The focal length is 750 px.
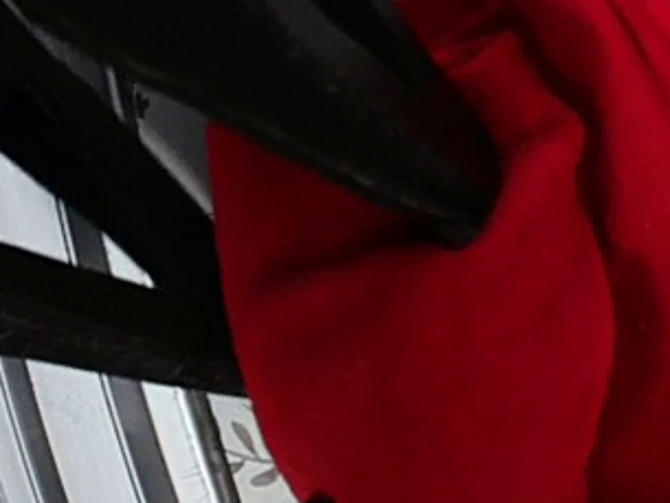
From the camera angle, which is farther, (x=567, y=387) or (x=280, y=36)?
(x=567, y=387)

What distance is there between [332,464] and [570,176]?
0.147 feet

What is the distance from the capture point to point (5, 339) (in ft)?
0.272

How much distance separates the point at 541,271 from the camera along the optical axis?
0.086 m

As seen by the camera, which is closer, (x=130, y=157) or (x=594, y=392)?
(x=594, y=392)

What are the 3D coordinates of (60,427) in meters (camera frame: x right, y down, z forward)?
(-0.055, 0.037, 0.143)

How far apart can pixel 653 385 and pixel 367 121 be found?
53 millimetres

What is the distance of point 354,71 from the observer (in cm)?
6.4

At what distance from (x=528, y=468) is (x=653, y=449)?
0.021 metres

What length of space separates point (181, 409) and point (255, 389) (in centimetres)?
4.4

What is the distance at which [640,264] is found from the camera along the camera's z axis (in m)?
0.087

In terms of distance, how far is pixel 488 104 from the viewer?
93 millimetres

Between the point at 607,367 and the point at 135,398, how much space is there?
0.086 m

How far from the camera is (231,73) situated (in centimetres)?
5.9

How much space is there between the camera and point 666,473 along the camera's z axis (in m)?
0.090

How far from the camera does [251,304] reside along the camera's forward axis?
0.304 feet

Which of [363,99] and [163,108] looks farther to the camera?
[163,108]

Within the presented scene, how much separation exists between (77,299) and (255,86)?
41 millimetres

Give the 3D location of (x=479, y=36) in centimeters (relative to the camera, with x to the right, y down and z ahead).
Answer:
(2.0, -2.9, 9.8)

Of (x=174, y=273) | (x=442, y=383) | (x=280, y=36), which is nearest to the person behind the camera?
(x=280, y=36)

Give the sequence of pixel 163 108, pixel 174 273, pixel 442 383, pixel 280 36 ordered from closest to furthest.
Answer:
pixel 280 36
pixel 442 383
pixel 174 273
pixel 163 108

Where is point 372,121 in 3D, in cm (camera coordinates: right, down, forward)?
(0.3, -1.2, 6.6)

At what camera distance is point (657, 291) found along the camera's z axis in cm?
8.7
